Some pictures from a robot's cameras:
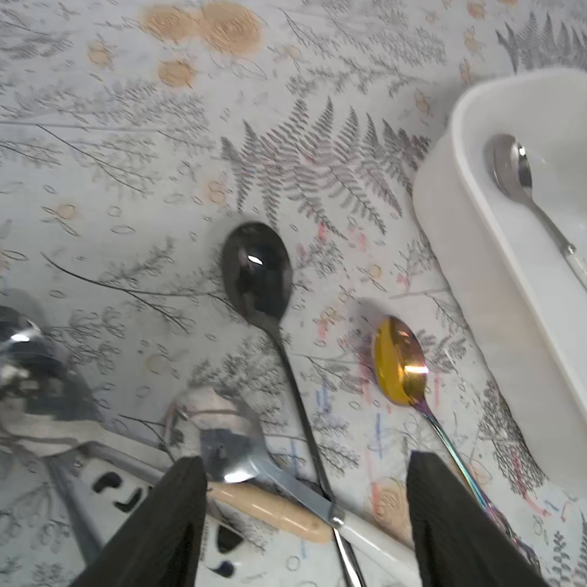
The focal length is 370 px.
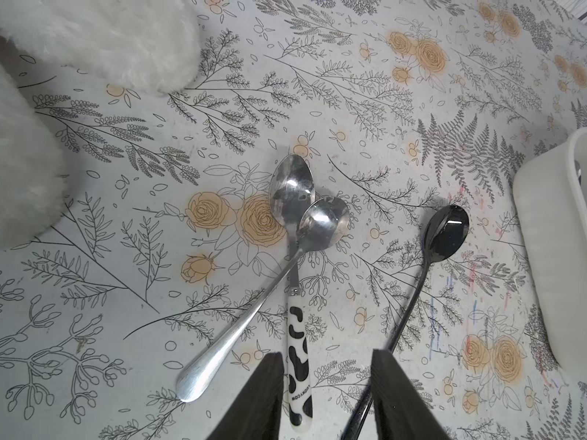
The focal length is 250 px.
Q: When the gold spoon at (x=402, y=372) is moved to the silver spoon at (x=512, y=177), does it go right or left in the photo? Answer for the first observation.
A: right
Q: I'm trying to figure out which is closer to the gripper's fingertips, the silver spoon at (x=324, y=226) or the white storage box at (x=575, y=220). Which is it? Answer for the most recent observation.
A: silver spoon
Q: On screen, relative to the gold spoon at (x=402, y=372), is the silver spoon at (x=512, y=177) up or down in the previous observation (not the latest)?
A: up
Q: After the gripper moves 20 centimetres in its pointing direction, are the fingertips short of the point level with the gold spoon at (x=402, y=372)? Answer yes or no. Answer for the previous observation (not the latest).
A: no
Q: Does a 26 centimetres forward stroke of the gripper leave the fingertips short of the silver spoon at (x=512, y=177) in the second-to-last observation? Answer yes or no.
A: no
